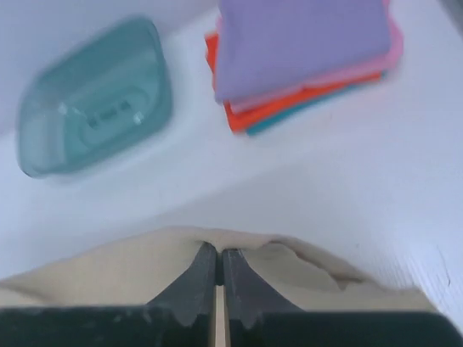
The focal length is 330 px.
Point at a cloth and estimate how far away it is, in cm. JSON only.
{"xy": [277, 44], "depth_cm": 48.9}
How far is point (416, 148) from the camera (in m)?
0.437
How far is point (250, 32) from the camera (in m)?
0.516
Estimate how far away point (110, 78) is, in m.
0.718
